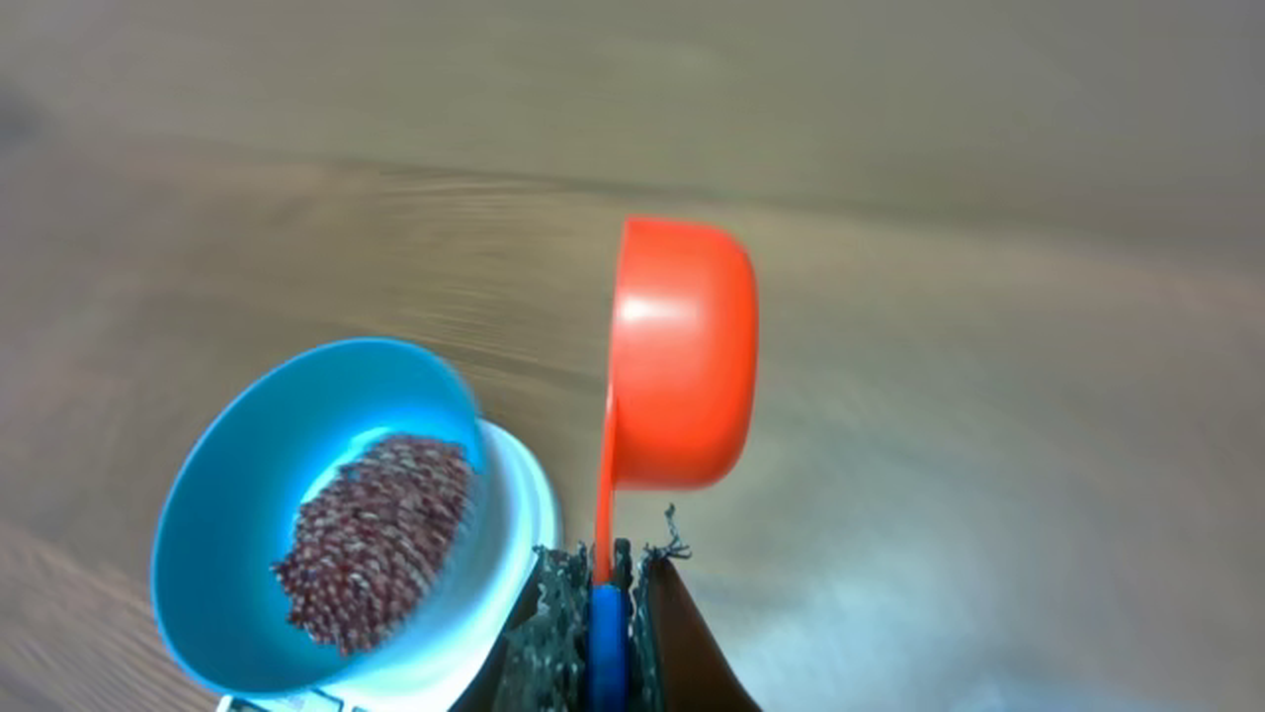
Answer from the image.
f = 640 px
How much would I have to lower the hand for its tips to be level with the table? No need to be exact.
251 millimeters
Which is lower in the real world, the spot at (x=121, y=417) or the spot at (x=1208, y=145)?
the spot at (x=121, y=417)
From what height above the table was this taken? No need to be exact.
347 millimeters
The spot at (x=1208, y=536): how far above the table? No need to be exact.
0 millimeters
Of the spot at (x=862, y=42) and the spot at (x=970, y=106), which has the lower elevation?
the spot at (x=970, y=106)
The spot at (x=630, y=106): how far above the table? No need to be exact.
70 millimeters
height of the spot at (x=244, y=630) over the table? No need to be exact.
70 millimeters
